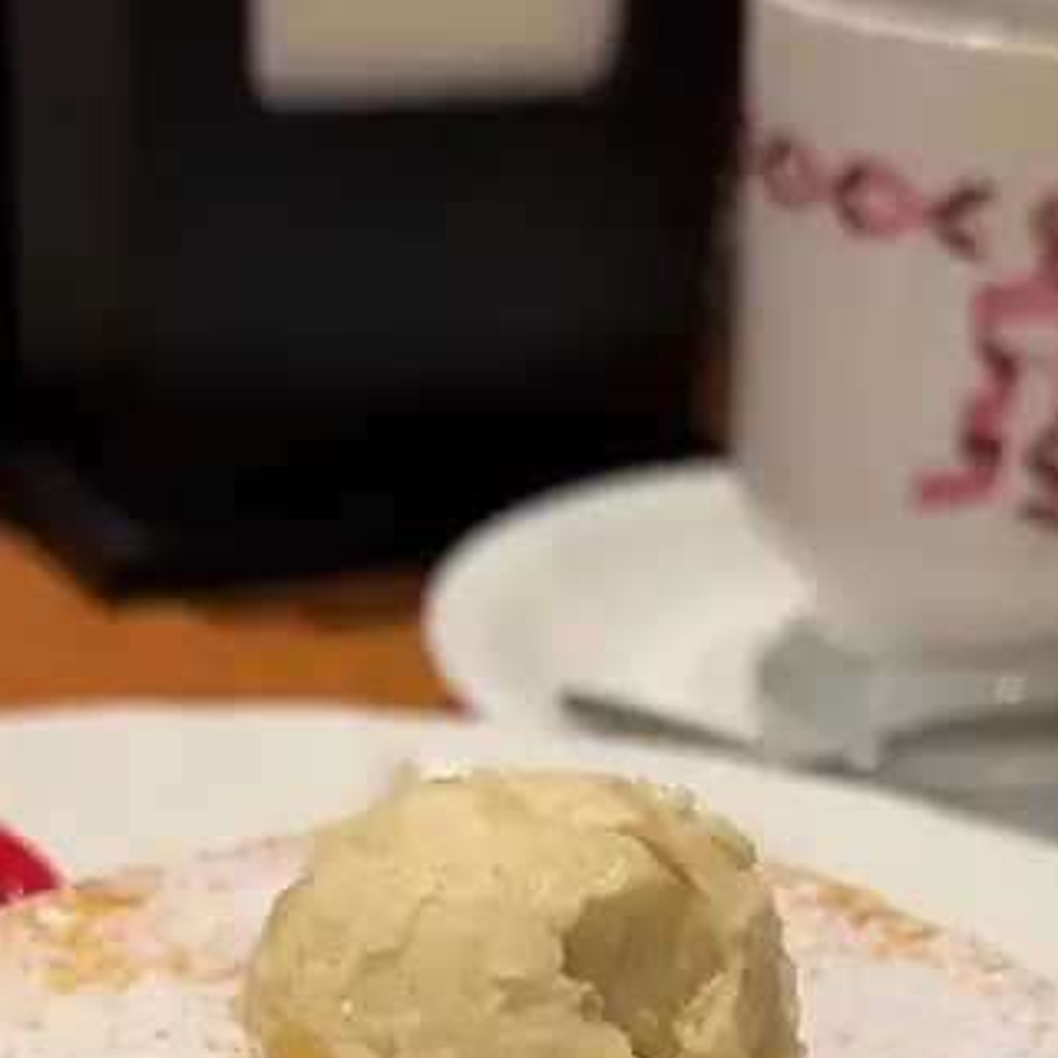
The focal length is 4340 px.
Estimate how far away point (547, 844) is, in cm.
36.3
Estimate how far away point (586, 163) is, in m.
0.622
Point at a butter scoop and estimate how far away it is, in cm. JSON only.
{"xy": [530, 970], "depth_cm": 35.5}
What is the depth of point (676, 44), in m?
0.619
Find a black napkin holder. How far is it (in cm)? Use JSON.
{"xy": [302, 233], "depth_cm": 60.4}
